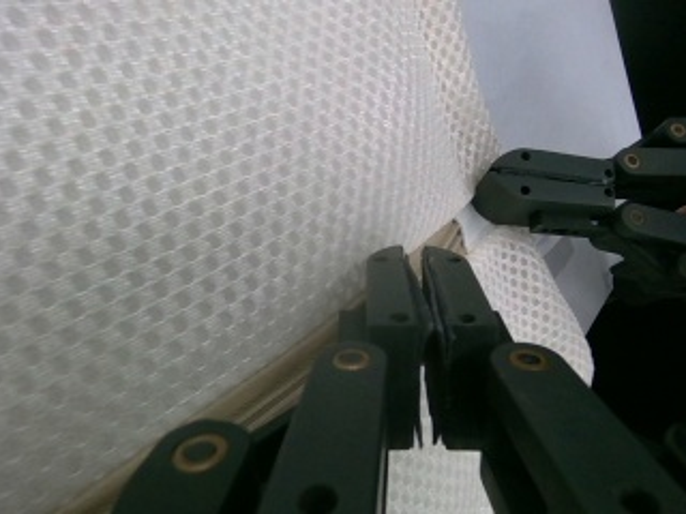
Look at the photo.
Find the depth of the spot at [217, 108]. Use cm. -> Roughly 9.7 cm
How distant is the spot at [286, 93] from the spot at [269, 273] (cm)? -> Roughly 4.1 cm
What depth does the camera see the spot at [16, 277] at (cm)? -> Roughly 7.5 cm
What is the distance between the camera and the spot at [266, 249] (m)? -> Roughly 0.102 m
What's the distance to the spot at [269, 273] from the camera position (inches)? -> Roughly 4.0 in
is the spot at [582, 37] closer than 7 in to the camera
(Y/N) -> N
